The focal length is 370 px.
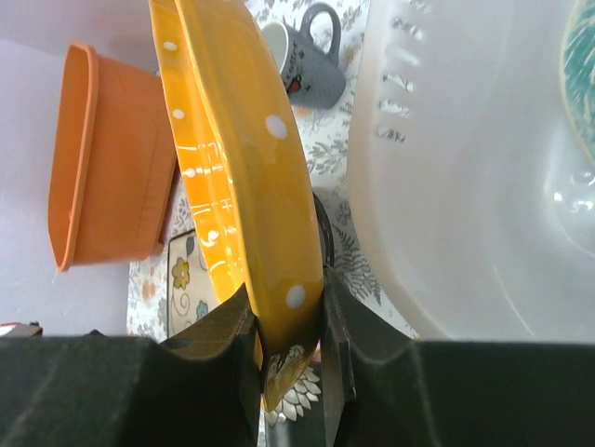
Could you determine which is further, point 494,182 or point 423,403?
point 494,182

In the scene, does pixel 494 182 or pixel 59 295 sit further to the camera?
pixel 59 295

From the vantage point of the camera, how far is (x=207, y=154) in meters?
0.238

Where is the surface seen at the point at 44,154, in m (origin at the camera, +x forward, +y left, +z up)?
(0.771, 0.541, 0.156)

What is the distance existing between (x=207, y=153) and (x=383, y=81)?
0.125 m

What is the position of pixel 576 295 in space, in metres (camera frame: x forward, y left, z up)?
(0.223, -0.173, -0.042)

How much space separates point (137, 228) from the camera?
0.652m

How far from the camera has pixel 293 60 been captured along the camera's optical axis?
1.035ft

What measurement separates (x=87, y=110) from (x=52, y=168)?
305 mm

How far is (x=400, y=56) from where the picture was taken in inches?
6.35

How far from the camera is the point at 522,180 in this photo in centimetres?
24.3

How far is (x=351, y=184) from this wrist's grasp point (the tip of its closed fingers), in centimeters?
5.1

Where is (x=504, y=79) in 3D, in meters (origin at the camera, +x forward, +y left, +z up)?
(0.207, -0.118, 0.085)

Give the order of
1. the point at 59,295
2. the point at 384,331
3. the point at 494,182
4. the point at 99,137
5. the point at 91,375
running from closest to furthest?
the point at 91,375
the point at 384,331
the point at 494,182
the point at 99,137
the point at 59,295

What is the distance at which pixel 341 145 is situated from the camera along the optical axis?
37.7 cm

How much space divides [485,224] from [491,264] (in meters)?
0.030

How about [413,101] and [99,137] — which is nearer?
[413,101]

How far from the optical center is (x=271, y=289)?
10.4 centimetres

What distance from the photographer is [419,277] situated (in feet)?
0.502

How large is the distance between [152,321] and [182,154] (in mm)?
597

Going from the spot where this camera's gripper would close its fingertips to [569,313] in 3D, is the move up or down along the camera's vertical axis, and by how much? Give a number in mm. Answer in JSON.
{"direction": "down", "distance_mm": 34}

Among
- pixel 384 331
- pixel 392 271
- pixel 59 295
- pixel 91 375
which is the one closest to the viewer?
pixel 91 375

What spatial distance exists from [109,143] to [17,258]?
40.0cm

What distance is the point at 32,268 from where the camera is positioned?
76.8 cm

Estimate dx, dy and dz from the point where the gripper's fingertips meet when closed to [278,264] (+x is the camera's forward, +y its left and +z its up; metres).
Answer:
(-0.045, 0.004, 0.008)

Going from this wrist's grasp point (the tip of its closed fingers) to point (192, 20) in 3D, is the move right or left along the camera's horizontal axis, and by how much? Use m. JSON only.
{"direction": "left", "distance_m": 0.026}

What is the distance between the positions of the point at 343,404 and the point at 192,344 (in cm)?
3.2
